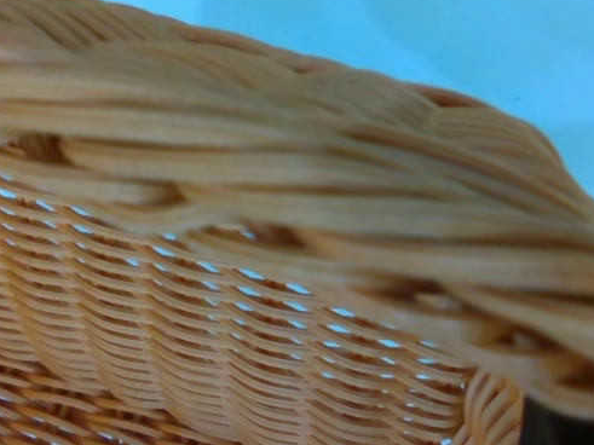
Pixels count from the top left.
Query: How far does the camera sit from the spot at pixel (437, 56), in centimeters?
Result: 31.3
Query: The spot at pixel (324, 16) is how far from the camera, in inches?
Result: 13.7
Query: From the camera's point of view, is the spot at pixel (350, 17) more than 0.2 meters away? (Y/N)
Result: Y
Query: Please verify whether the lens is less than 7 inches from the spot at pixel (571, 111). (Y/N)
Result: N
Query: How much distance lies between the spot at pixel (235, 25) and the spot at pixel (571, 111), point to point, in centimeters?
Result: 18.2
